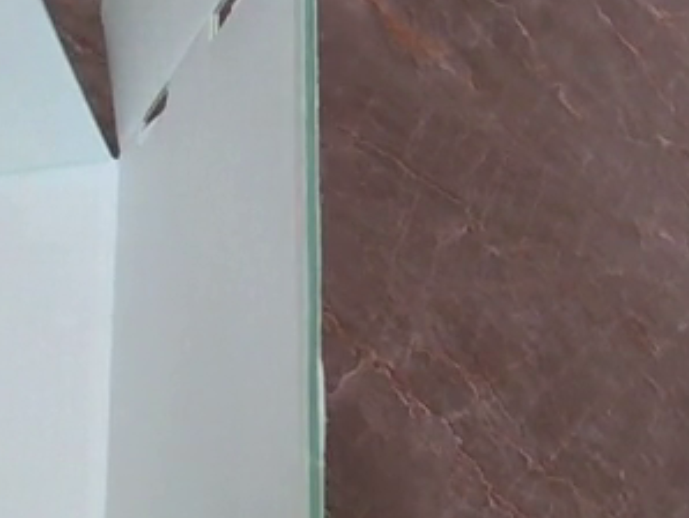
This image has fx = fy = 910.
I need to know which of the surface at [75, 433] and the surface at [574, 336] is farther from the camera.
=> surface at [574, 336]
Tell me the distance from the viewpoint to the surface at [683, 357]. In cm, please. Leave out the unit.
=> 32.6
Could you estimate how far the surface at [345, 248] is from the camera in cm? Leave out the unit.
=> 29.6
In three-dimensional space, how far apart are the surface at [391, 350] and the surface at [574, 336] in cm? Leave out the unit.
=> 6.9
